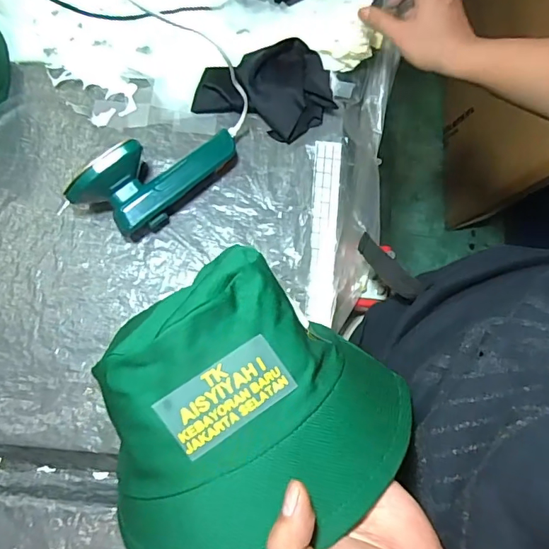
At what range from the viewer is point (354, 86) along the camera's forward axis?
2.049 feet

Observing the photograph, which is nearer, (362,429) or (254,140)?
(362,429)

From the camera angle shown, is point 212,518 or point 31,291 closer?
point 212,518

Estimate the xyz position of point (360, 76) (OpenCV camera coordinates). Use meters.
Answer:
(0.118, -0.274, 0.650)

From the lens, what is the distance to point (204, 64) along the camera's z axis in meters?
0.598

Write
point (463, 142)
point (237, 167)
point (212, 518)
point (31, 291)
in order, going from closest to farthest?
point (212, 518)
point (31, 291)
point (237, 167)
point (463, 142)

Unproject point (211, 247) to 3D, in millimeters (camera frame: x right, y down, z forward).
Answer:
(-73, -32, 552)

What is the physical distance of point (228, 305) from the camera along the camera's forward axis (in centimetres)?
26.9

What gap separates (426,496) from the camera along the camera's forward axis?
297mm

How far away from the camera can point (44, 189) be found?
0.561 m

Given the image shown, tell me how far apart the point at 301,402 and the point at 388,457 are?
0.201ft

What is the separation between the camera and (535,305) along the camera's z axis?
0.932ft

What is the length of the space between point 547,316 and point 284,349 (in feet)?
0.506

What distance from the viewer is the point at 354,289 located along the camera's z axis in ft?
1.836

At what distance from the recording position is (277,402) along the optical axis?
0.259m

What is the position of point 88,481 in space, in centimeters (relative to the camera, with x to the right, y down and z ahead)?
(-19.5, 21.7, 49.4)

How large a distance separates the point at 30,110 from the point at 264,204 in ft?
1.035

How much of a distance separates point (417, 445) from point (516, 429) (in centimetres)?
7.4

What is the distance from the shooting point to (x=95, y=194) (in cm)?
51.6

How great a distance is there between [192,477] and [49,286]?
368mm

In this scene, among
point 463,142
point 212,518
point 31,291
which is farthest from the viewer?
point 463,142

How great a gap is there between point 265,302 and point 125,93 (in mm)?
442

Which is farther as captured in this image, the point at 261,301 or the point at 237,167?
the point at 237,167
